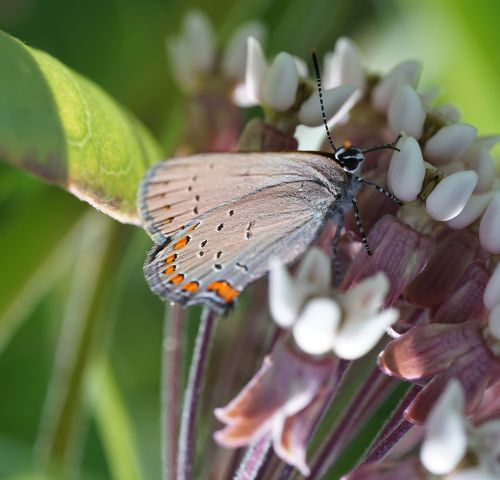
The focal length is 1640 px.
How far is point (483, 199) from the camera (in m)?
0.14
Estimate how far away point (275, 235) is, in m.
0.13
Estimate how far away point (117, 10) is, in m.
0.20
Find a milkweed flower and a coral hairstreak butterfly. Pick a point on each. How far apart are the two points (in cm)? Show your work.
Milkweed flower: at (305, 356), depth ≈ 12.3 cm
Coral hairstreak butterfly: at (243, 214), depth ≈ 13.6 cm
Offset in the image plane ≈ 1.2 cm
Depth offset = 13.6 − 12.3 = 1.3 cm
Distance = √(offset in the image plane² + depth offset²) = √(1.2² + 1.3²) = 1.8 cm
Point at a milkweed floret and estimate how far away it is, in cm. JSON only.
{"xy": [328, 310], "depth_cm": 12.0}
